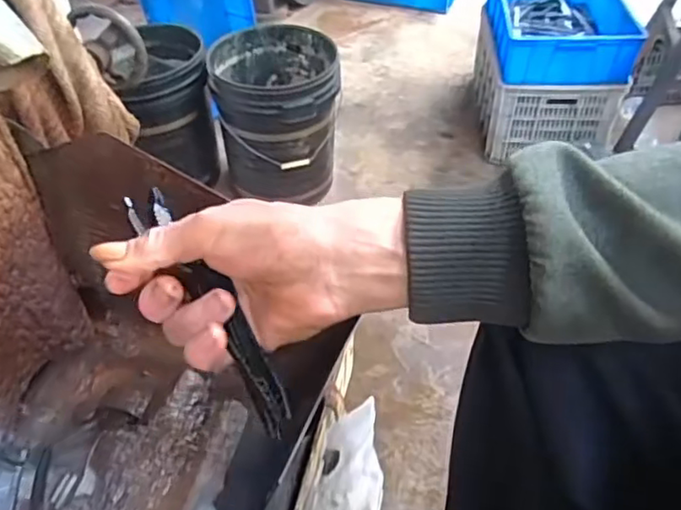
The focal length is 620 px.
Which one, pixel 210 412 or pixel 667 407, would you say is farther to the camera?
pixel 210 412

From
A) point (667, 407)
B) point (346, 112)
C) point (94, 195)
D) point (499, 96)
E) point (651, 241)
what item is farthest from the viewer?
point (346, 112)

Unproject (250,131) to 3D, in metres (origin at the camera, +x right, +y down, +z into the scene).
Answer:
(-0.243, -0.332, 1.636)

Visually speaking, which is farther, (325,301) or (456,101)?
(456,101)

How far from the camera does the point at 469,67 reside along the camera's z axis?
2510 mm

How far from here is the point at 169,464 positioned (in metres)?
0.374

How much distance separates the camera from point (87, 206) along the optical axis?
51.3 centimetres

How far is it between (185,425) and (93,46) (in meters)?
0.561

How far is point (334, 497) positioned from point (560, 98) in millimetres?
1593

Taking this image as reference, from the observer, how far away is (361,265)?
307 mm

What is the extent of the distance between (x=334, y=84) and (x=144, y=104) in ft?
1.720

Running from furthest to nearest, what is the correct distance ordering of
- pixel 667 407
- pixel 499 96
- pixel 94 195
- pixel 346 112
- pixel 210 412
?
pixel 346 112
pixel 499 96
pixel 94 195
pixel 210 412
pixel 667 407

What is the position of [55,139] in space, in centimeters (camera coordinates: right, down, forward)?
(-28.1, -11.4, 59.1)

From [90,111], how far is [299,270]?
42.6 cm

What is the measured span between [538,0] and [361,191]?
0.851 metres

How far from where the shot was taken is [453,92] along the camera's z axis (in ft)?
7.788

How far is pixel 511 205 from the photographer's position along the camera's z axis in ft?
1.006

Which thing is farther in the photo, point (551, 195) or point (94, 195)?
point (94, 195)

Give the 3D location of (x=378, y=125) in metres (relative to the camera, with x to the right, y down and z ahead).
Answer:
(0.134, -0.471, 2.237)

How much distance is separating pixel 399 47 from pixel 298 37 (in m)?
0.991

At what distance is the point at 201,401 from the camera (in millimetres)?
404

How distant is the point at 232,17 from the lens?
90.26 inches

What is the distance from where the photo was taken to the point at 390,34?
9.052 ft
